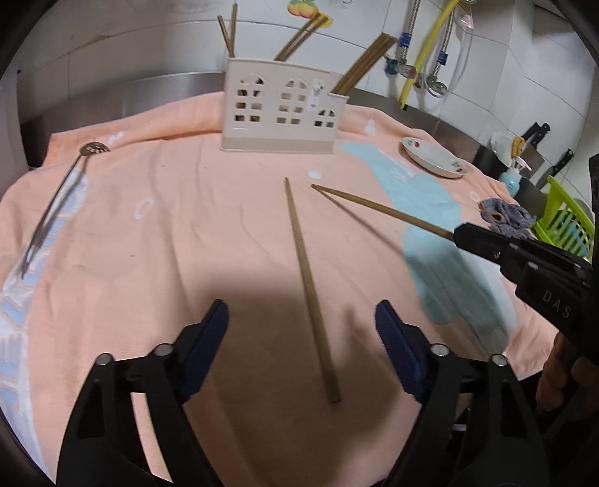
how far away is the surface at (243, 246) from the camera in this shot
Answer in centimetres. I'd estimate 18.8 centimetres.
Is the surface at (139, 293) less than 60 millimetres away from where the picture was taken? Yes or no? No.
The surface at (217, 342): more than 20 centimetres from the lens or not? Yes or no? No.
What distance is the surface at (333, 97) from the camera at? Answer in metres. It's 0.301 metres away.
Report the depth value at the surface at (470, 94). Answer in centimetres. Approximately 44.0 centimetres.
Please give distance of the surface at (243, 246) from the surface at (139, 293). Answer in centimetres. It comes to 9.4 centimetres.
